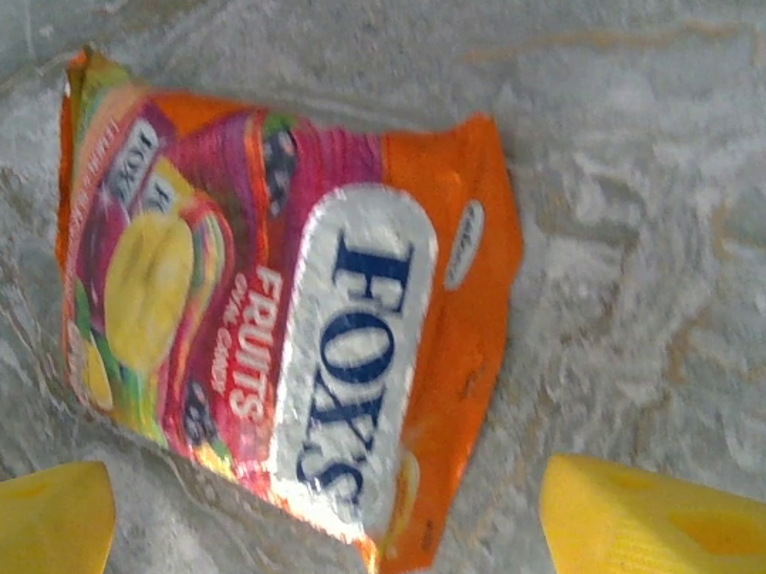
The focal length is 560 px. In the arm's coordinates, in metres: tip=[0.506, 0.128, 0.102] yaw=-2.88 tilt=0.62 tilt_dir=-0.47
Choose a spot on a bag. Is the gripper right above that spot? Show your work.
Bag: pixel (341, 345)
Going straight down, the gripper lands at: (436, 397)
Offset right in the image ~ -0.021 m
Offset up in the image ~ 0.015 m
Image right, in the arm's axes = (cos(yaw), sin(yaw)) = (cos(-2.88), sin(-2.88)) = (-0.966, -0.259)
Image up, in the arm's axes = (-sin(yaw), cos(yaw)) = (0.259, -0.966)
Move = offset right * image right + offset up * image up = -0.021 * (-0.966, -0.259) + 0.015 * (0.259, -0.966) = (0.024, -0.009) m
Target = tip + move = (0.506, 0.128) + (0.024, -0.009) = (0.530, 0.119) m
Distance to move = sqrt(0.024**2 + (-0.009)**2) = 0.026 m
Lined up (within 0.02 m)? 0.026 >= 0.02, so no
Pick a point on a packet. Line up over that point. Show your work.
Packet: pixel (292, 331)
Going straight down, the gripper lands at: (436, 397)
Offset right in the image ~ -0.035 m
Offset up in the image ~ 0.018 m
Image right, in the arm's axes = (cos(yaw), sin(yaw)) = (cos(-2.88), sin(-2.88)) = (-0.966, -0.259)
Image up, in the arm's axes = (-sin(yaw), cos(yaw)) = (0.259, -0.966)
Move = offset right * image right + offset up * image up = -0.035 * (-0.966, -0.259) + 0.018 * (0.259, -0.966) = (0.038, -0.008) m
Target = tip + move = (0.506, 0.128) + (0.038, -0.008) = (0.544, 0.120) m
Distance to move = sqrt(0.038**2 + (-0.008)**2) = 0.039 m
Lined up before the move (within 0.02 m)? 0.039 >= 0.02, so no
